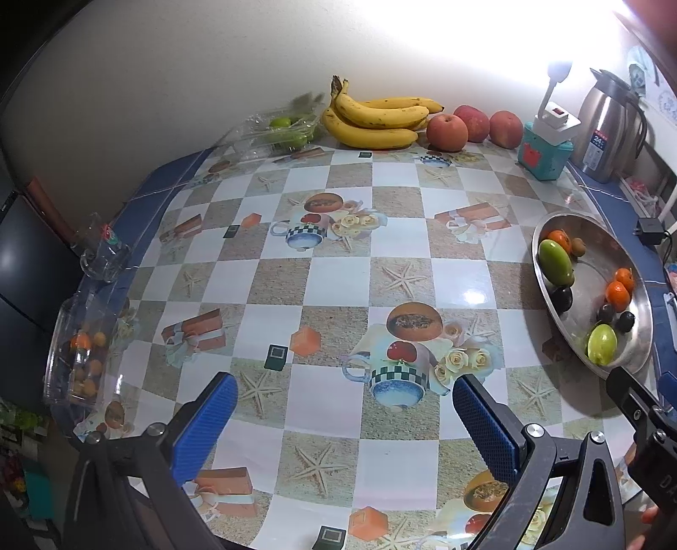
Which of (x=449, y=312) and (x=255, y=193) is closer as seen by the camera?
(x=449, y=312)

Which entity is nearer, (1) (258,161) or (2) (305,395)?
(2) (305,395)

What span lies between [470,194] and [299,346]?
11.85 inches

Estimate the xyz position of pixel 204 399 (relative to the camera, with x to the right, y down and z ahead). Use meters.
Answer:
(-0.052, 0.038, 0.082)

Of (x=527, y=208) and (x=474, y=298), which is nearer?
(x=474, y=298)

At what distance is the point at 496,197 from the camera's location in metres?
0.30

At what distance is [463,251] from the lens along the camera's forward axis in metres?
0.27

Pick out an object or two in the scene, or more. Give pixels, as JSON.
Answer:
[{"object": "glass", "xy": [100, 254]}]

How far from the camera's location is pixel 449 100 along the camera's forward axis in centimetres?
38.6

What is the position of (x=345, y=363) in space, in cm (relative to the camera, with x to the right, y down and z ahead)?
(0.2, 5.8, 22.7)

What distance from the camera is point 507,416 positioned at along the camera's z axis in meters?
0.07

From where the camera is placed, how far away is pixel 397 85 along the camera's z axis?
1.259ft

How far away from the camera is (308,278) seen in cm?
27.9

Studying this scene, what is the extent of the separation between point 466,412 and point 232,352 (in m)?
0.23

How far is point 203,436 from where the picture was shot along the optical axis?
7.3 cm

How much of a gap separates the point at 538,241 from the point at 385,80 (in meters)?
0.42

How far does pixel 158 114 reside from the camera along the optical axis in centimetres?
42.5

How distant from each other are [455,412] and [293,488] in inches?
6.00
